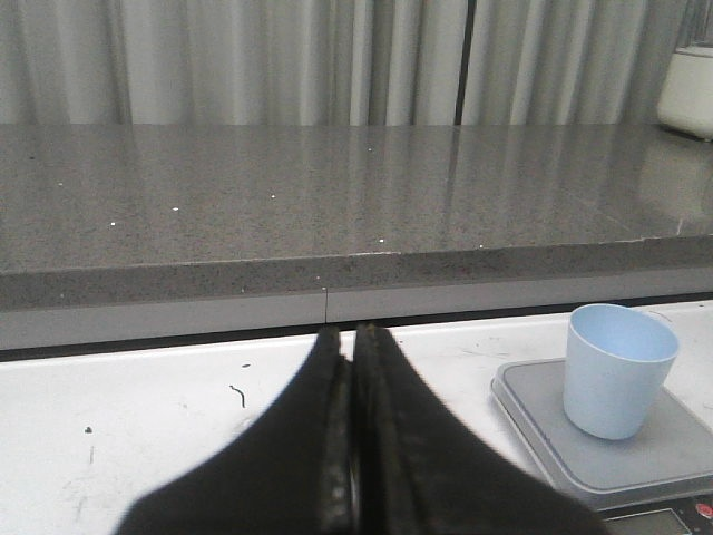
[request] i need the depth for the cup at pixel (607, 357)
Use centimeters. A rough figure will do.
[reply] about 38cm
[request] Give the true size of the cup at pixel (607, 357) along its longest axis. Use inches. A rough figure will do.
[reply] about 4in
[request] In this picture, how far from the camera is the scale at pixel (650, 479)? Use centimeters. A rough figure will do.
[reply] about 39cm
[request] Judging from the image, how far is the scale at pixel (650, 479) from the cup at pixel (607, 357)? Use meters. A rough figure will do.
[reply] about 0.09m
